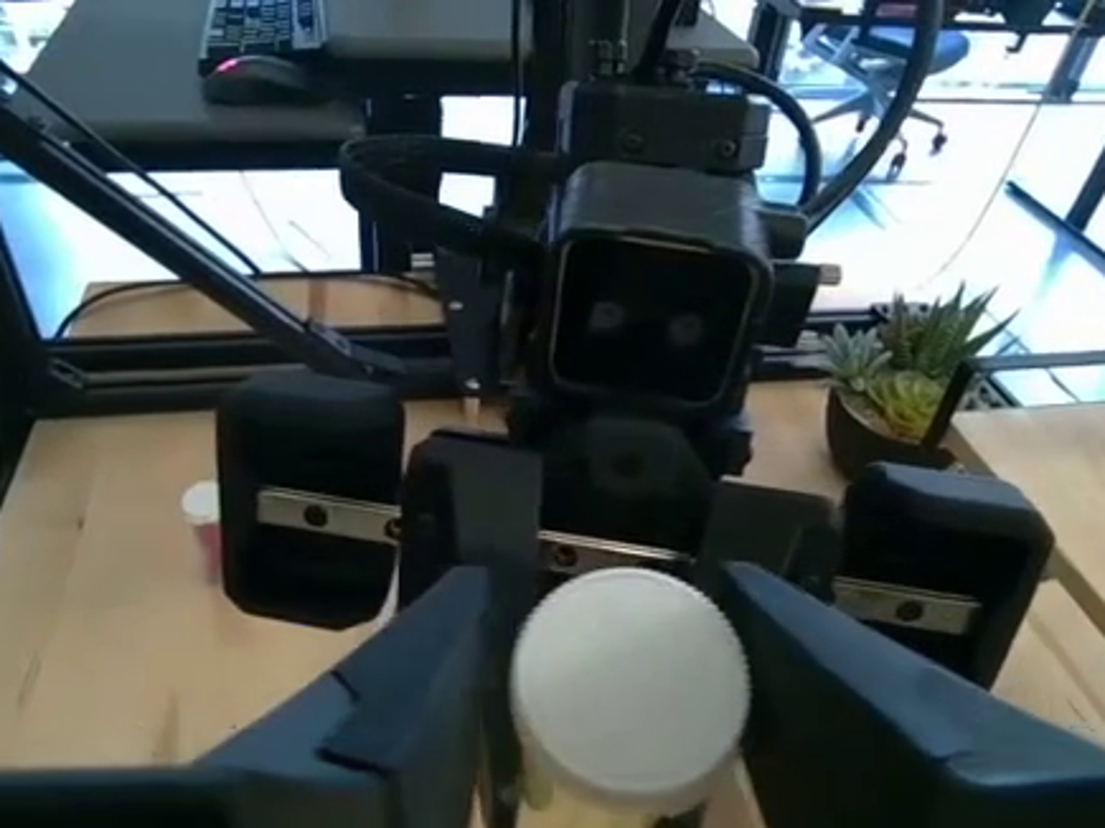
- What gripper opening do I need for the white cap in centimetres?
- 2.5 cm
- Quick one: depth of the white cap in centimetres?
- 8.8 cm from the camera.
